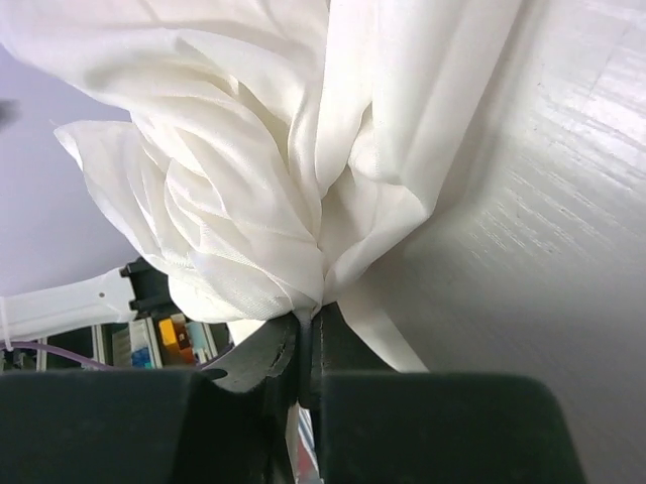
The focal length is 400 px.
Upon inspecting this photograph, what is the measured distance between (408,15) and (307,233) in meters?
0.058

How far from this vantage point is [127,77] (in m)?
0.100

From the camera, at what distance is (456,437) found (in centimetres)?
3.0

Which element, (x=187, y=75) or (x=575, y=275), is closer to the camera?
(x=575, y=275)

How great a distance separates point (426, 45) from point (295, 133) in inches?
1.62

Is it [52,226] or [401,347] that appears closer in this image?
[401,347]

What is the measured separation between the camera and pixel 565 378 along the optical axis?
0.248 ft

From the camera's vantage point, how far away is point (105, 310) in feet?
1.640

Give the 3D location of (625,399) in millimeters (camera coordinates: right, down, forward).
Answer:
(50, 26, 65)

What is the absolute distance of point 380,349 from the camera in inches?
5.88

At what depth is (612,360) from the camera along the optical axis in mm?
65

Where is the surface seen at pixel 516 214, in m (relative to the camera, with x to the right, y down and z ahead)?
(0.036, -0.006, 0.074)

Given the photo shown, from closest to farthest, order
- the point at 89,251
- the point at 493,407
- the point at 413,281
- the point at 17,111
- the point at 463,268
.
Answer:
the point at 493,407
the point at 463,268
the point at 413,281
the point at 17,111
the point at 89,251

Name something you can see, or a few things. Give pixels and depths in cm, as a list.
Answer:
- cloth (252,151): 10.1 cm
- tabletop (545,252): 7.1 cm

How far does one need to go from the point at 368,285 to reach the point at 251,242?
2.19 inches

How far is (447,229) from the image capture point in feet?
0.311

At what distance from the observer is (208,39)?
9.3cm

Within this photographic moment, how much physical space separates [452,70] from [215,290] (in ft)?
0.270
